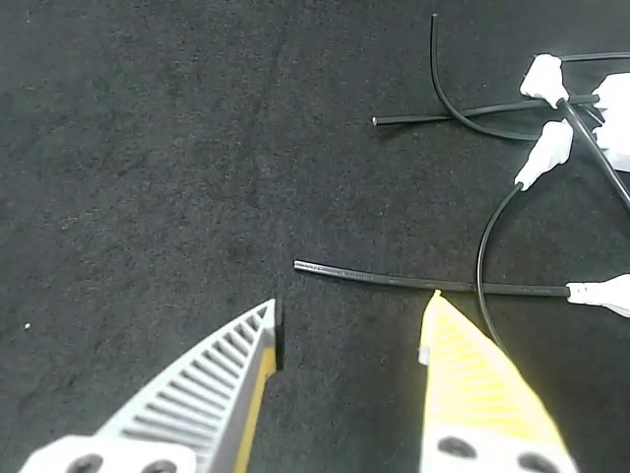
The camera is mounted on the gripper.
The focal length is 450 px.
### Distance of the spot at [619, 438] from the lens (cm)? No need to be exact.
19

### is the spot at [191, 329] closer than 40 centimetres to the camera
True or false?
true

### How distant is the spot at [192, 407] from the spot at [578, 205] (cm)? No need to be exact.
23

